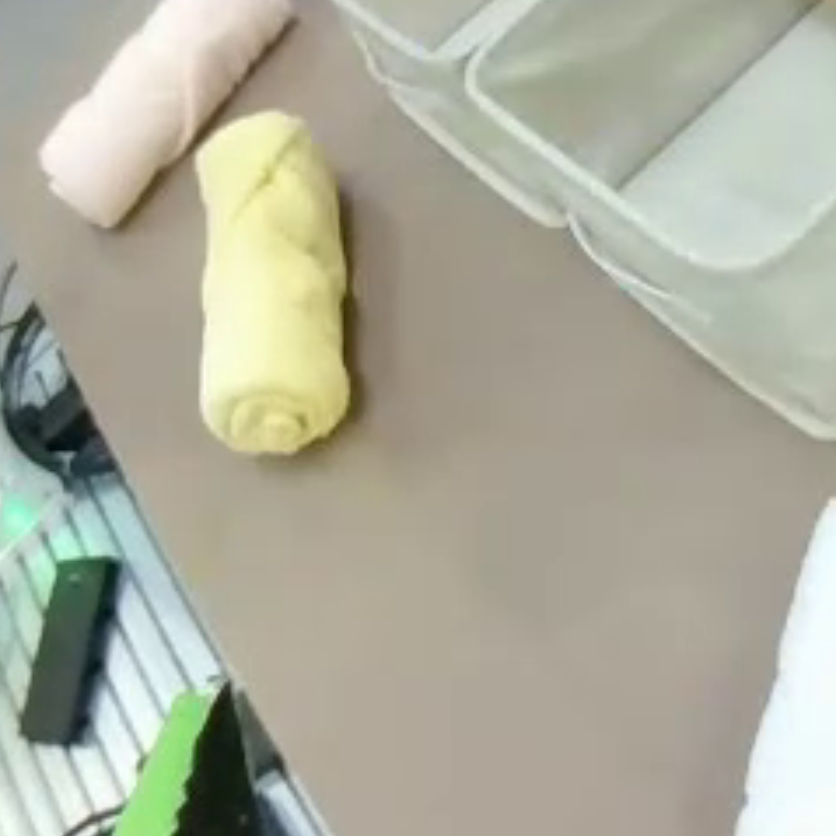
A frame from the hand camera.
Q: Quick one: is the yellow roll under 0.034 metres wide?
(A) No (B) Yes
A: A
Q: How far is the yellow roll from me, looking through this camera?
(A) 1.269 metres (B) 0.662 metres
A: B
